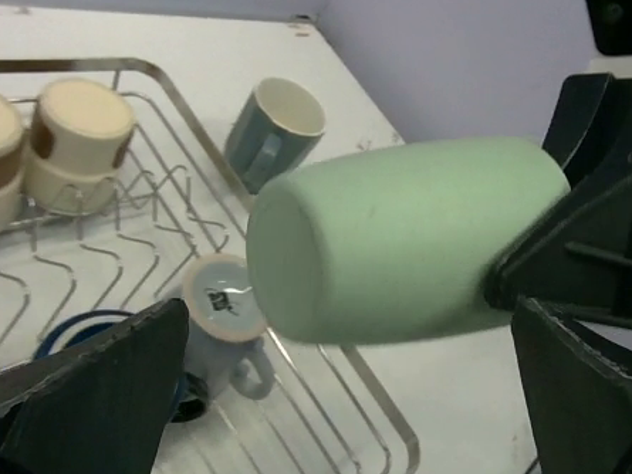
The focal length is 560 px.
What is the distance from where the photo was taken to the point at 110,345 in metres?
0.114

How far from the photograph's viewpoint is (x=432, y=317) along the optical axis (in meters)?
0.175

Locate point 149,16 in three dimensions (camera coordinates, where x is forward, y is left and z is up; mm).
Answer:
(714, 205, 274)

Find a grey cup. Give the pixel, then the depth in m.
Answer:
(227,320), 0.367 m

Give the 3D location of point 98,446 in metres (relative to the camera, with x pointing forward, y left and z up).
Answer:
(0.107, 0.040, -0.039)

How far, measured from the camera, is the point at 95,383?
0.348ft

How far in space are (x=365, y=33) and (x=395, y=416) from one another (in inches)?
27.51

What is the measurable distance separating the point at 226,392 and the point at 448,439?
237mm

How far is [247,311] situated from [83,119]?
0.184 meters

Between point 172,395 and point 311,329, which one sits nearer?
point 172,395

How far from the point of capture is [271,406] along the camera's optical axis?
1.565 ft

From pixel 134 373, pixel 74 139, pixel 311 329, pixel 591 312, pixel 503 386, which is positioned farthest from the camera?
pixel 503 386

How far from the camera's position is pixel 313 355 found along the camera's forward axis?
52.9cm

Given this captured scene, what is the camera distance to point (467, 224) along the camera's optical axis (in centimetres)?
17.1

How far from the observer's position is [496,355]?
661mm

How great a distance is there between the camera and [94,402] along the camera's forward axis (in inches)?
4.15

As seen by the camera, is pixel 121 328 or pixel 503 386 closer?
pixel 121 328

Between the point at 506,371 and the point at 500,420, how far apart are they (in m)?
0.074
